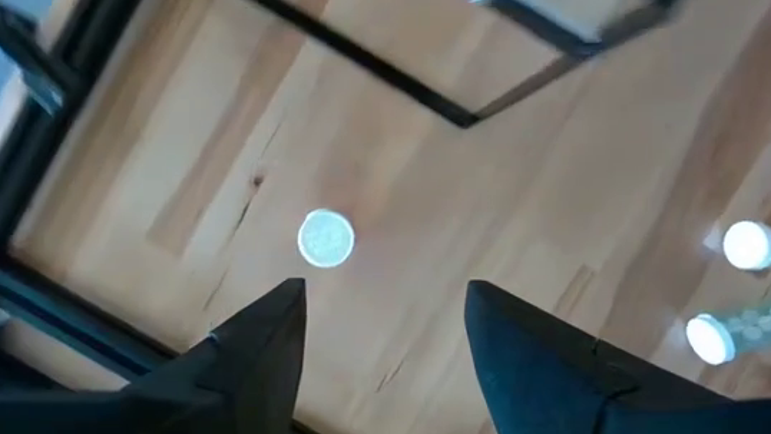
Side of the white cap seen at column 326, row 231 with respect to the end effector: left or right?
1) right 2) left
2
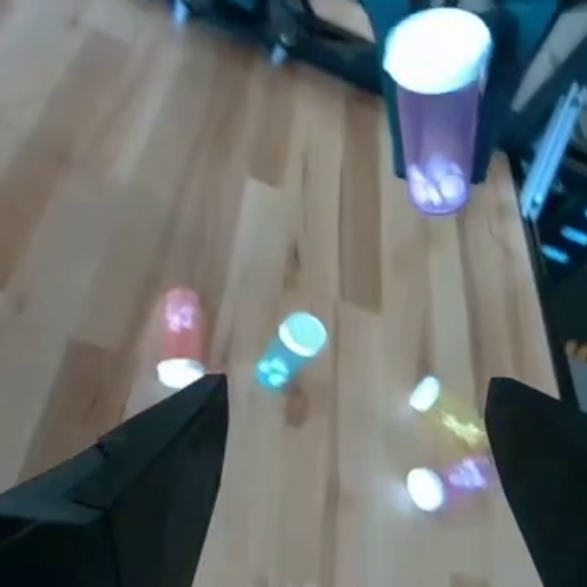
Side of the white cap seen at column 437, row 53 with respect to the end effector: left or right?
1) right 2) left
1
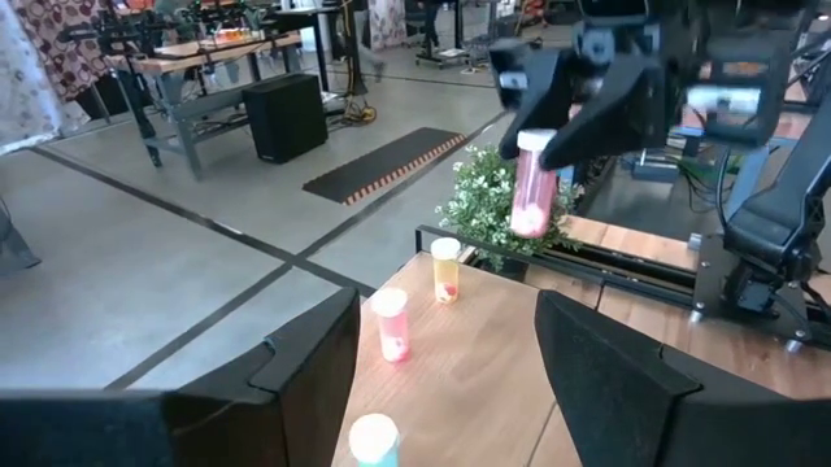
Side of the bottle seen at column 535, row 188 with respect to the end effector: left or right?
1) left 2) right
2
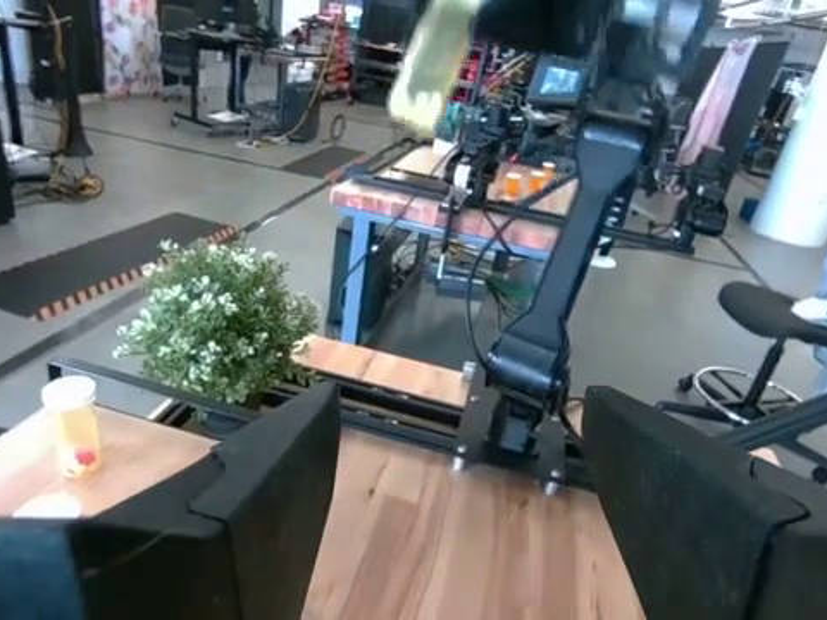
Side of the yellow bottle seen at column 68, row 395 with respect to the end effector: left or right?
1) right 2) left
2
